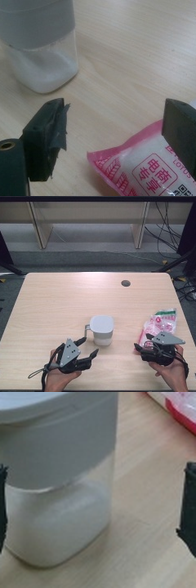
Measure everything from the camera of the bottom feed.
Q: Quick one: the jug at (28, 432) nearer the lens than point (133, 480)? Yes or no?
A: Yes
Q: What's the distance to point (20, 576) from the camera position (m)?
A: Around 0.202 m.
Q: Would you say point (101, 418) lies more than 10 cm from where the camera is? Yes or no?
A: Yes
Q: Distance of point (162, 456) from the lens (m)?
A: It's about 0.289 m away.
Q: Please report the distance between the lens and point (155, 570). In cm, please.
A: The depth is 20.8 cm.
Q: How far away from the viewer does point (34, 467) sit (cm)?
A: I'd estimate 15.0 cm.
